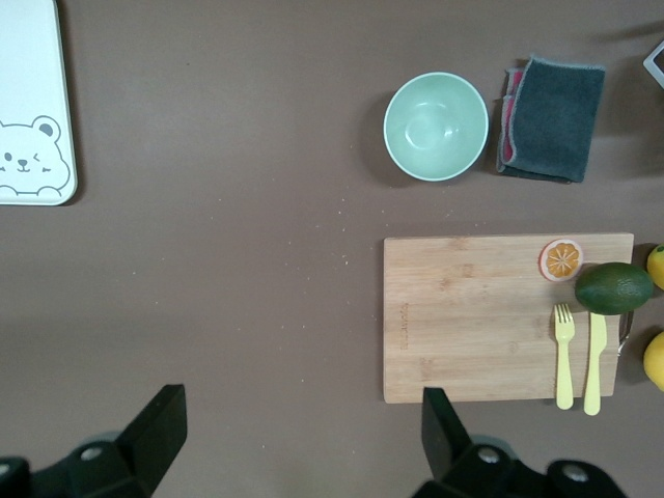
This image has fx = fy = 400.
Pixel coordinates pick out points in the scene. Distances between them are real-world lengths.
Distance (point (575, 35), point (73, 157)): 641 mm
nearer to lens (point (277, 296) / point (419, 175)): point (419, 175)
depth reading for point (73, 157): 506 mm
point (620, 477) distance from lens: 606 mm
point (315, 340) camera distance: 562 mm
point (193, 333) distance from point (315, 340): 172 mm
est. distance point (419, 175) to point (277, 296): 245 mm
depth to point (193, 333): 561 mm
